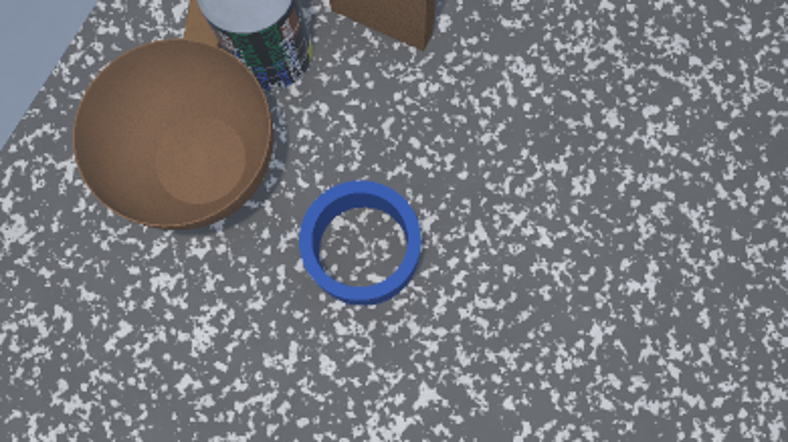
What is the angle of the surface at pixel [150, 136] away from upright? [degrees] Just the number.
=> 46
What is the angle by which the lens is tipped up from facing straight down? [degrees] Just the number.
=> 13
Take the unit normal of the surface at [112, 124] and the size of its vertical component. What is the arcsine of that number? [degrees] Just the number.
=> 24
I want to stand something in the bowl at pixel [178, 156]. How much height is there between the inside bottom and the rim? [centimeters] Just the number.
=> 7
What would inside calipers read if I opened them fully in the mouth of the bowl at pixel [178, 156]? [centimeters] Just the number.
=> 15
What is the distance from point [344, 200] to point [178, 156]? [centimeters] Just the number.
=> 16
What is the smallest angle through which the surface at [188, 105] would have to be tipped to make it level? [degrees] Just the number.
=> 45
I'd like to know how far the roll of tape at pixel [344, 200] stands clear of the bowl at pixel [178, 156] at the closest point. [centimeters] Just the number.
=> 4
